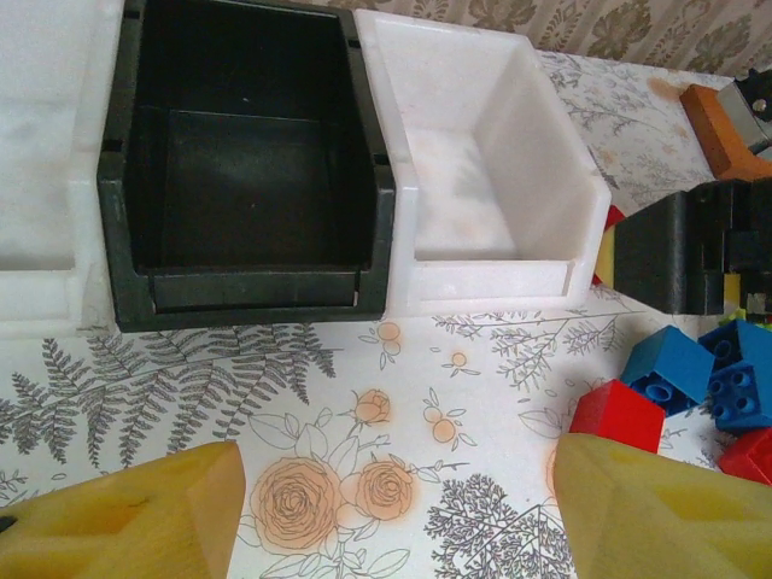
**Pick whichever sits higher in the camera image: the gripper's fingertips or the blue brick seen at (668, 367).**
the blue brick seen at (668, 367)

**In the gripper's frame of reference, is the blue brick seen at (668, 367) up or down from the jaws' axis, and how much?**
down by 3.2 inches

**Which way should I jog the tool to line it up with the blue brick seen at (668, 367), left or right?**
right

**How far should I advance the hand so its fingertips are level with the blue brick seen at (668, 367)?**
5.8 inches

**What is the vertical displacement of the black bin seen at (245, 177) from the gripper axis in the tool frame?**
up by 0.3 inches

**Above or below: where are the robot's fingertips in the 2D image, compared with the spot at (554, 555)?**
above

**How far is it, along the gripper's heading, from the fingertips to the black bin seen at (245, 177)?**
8.7 inches

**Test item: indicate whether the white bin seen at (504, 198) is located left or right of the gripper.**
right

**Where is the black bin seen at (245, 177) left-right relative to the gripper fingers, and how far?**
left by 3.6 inches

